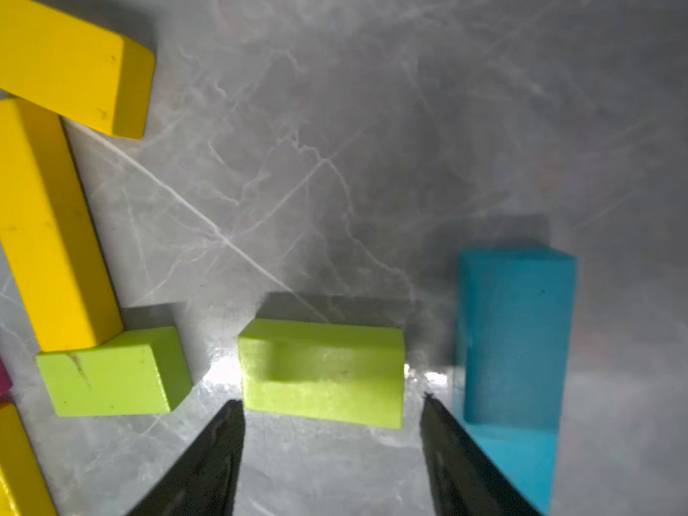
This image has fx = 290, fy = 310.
Q1. distance left right from fingers to the blue block near 517,335? Report lengths in centimetres.
A1. right by 6.0

Q2. how far forward must the claw go to be level with the blue block near 517,335
Report lengths in centimetres. Leave out the unit.
A2. 0.7

